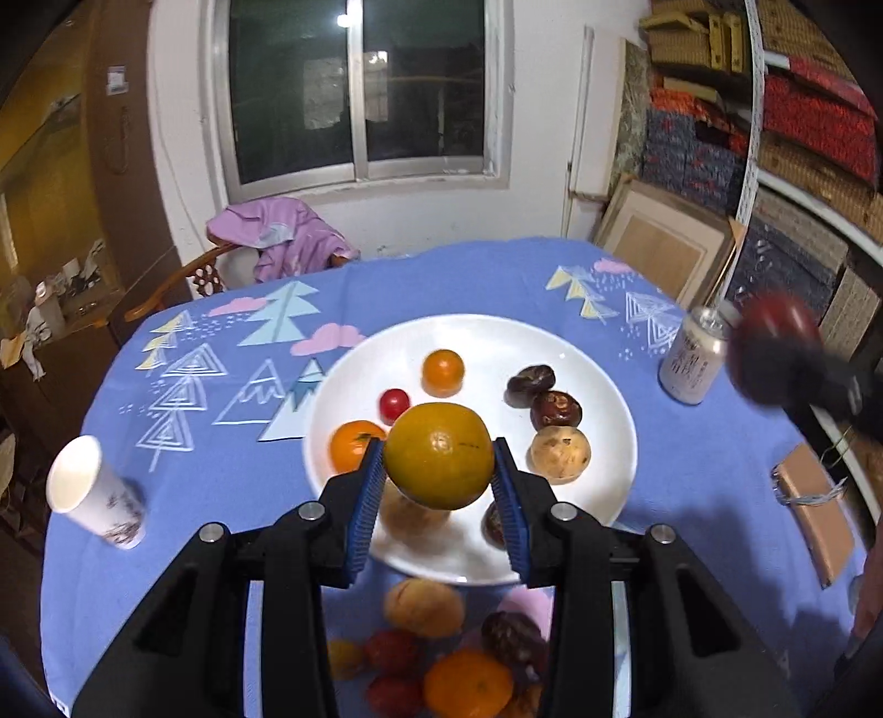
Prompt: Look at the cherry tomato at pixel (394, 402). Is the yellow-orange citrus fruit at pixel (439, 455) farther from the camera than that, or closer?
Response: Closer.

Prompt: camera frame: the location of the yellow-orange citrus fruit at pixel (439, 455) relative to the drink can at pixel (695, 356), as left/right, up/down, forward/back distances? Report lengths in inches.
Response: Left by 10.0 inches / down by 1.4 inches / back by 6.6 inches.

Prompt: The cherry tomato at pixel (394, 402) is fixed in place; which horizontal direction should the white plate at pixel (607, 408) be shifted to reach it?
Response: Left.

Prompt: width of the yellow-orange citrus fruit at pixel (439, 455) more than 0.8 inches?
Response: Yes.

